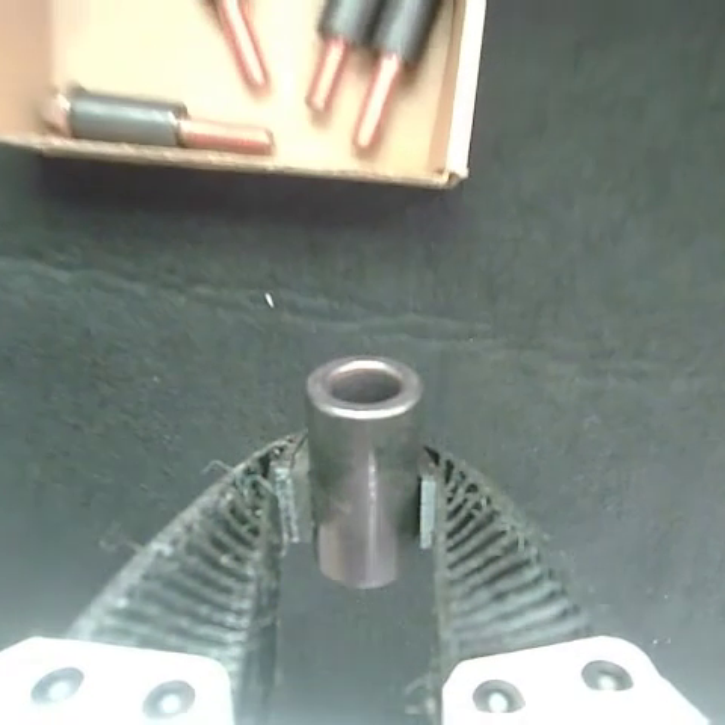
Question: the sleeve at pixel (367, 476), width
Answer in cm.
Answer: 1.9 cm, roughly.

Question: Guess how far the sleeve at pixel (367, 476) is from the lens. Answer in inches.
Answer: Its depth is about 4.5 in.

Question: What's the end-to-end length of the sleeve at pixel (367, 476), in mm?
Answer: I make the sleeve at pixel (367, 476) about 42 mm.

